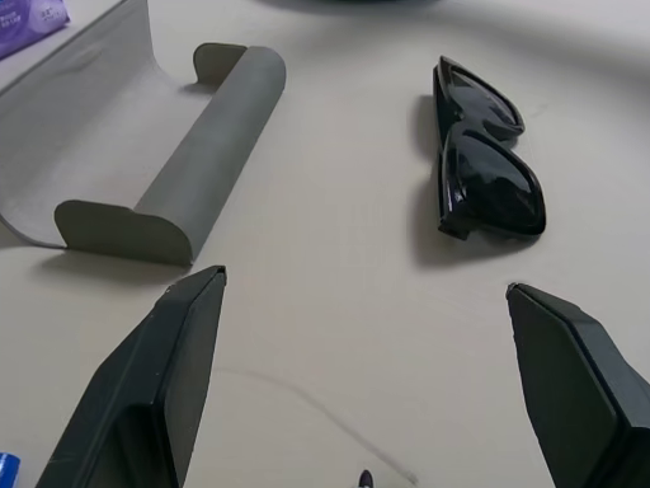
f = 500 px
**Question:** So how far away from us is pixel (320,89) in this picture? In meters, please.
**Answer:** 0.32m.

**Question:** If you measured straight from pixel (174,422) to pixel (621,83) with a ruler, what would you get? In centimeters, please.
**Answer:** 37cm.

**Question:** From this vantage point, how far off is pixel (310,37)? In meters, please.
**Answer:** 0.38m.

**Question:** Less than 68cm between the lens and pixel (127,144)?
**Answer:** Yes.

